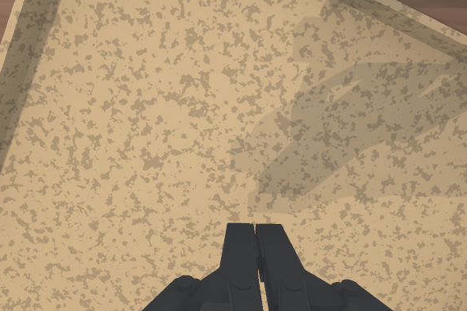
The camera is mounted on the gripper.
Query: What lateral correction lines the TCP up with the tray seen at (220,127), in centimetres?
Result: left by 1.4 centimetres
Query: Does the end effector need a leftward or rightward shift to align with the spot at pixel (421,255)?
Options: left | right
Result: right
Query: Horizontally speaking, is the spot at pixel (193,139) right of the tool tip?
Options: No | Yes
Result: No
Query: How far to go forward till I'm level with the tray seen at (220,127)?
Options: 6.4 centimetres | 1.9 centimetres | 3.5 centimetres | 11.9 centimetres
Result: 1.9 centimetres
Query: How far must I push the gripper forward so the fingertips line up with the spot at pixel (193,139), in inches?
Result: 0.7 inches
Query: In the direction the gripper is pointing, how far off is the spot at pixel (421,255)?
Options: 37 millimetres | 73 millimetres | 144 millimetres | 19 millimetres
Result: 19 millimetres
